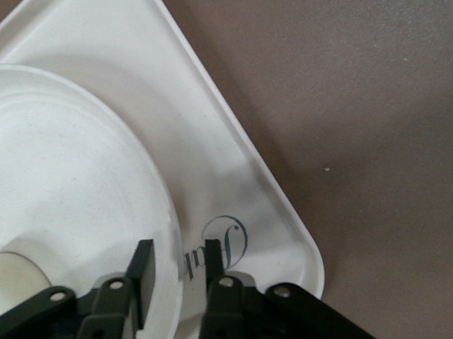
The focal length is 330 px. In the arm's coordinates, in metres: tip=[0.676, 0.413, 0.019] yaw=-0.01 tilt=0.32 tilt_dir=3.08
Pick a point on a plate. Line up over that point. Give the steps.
Plate: pixel (42, 176)
Spot straight below the gripper: (178, 257)
Gap right in the picture ~ -0.081 m
Gap up in the picture ~ 0.037 m
Picture right, in the arm's axes = (cos(yaw), sin(yaw)) = (cos(-0.01), sin(-0.01)) = (1.000, -0.010)
Picture up, in the arm's axes = (-sin(yaw), cos(yaw)) = (0.010, 1.000)
Move = gap right * picture right + gap up * picture up = -0.081 * (1.000, -0.010) + 0.037 * (0.010, 1.000) = (-0.081, 0.038) m
Target = tip + move = (0.676, 0.413) + (-0.081, 0.038) = (0.595, 0.451) m
Length of the move = sqrt((-0.081)**2 + 0.038**2) = 0.089 m
Already lined up (within 0.02 m)? 0.089 >= 0.02, so no
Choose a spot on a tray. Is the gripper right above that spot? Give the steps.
Tray: pixel (94, 25)
Spot straight below the gripper: (178, 257)
Gap right in the picture ~ -0.045 m
Gap up in the picture ~ 0.119 m
Picture right, in the arm's axes = (cos(yaw), sin(yaw)) = (cos(-0.01), sin(-0.01)) = (1.000, -0.010)
Picture up, in the arm's axes = (-sin(yaw), cos(yaw)) = (0.010, 1.000)
Move = gap right * picture right + gap up * picture up = -0.045 * (1.000, -0.010) + 0.119 * (0.010, 1.000) = (-0.044, 0.119) m
Target = tip + move = (0.676, 0.413) + (-0.044, 0.119) = (0.632, 0.532) m
Length of the move = sqrt((-0.044)**2 + 0.119**2) = 0.127 m
Lined up (within 0.02 m)? 0.127 >= 0.02, so no
